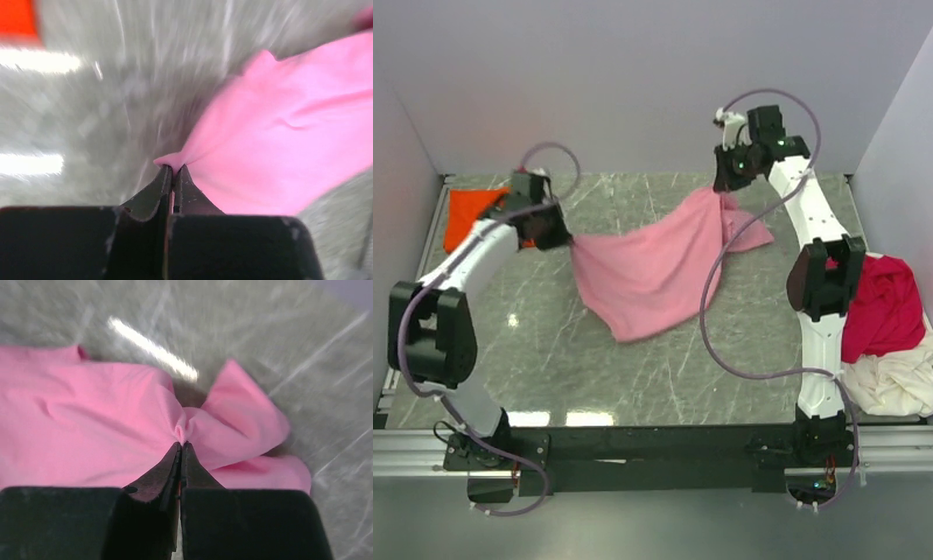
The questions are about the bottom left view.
Prompt: Measure how far the spot at pixel x=307, y=449 and the pink t-shirt located at x=104, y=431 are from each other.
1: 25.5 cm
2: 11.7 cm
3: 55.9 cm
Response: 1

Prompt: depth of the pink t-shirt located at x=104, y=431
1: 48.1 cm
2: 28.1 cm
Response: 2

Prompt: I need to know if the spot at pixel x=333, y=393 is closer than 58 cm to the camera.
1: Yes
2: No
Response: 1

Prompt: please estimate depth for the spot at pixel x=292, y=317
1: 13.3 cm
2: 27.9 cm
Response: 2

Prompt: What's the straight distance from the spot at pixel x=292, y=317 over to the spot at pixel x=333, y=393?
1: 10.6 cm
2: 17.7 cm
Response: 1

Prompt: The spot at pixel x=188, y=462 or the spot at pixel x=85, y=433, which one's closer?
1: the spot at pixel x=85, y=433
2: the spot at pixel x=188, y=462
Response: 2

Prompt: distance from camera to the spot at pixel x=10, y=345?
1: 19.3 cm
2: 35.4 cm
Response: 2

Prompt: The spot at pixel x=307, y=449 — depth?
1: 29.1 cm
2: 13.8 cm
Response: 1

